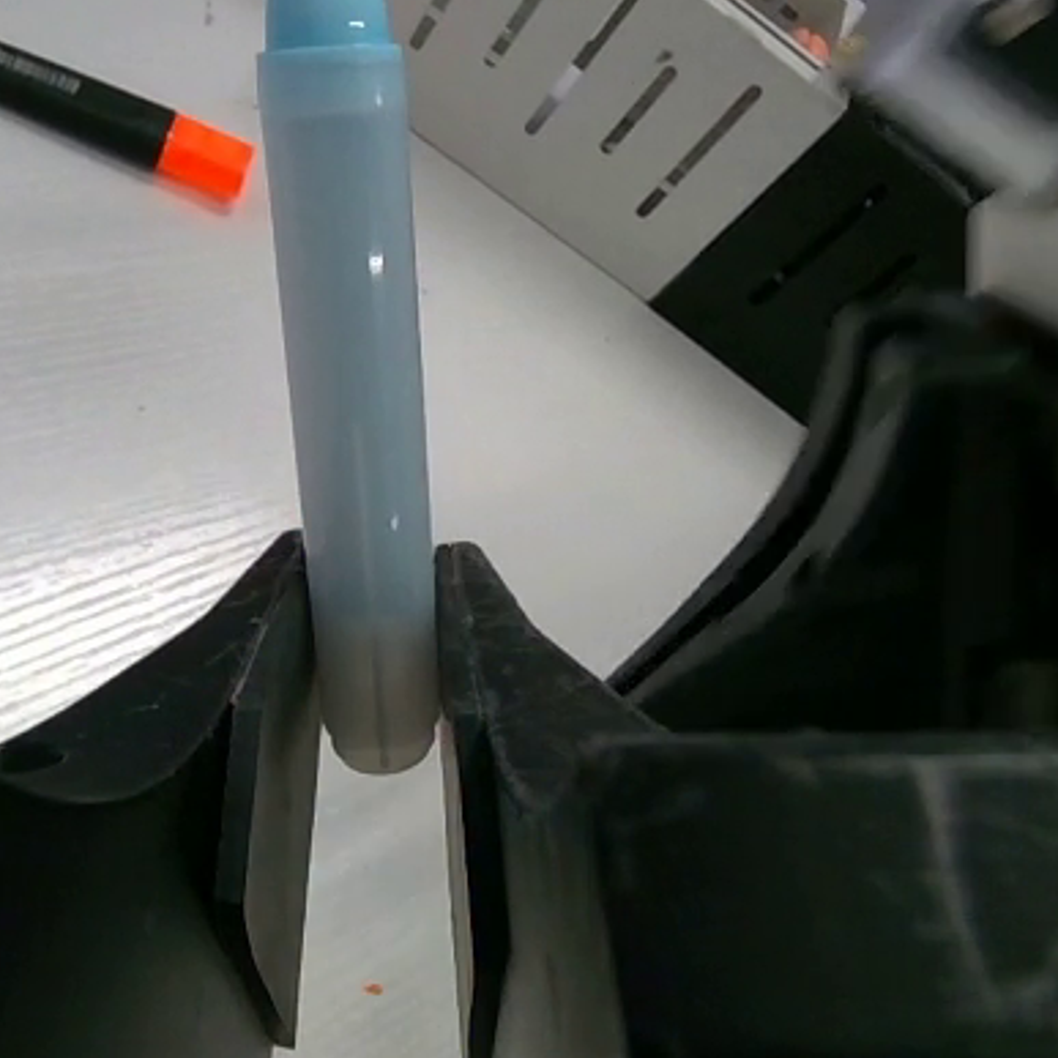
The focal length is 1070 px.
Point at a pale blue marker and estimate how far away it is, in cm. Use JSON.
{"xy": [348, 318], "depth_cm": 11.2}
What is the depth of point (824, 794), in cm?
3.3
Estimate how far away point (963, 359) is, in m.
0.163
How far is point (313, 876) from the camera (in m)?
0.087
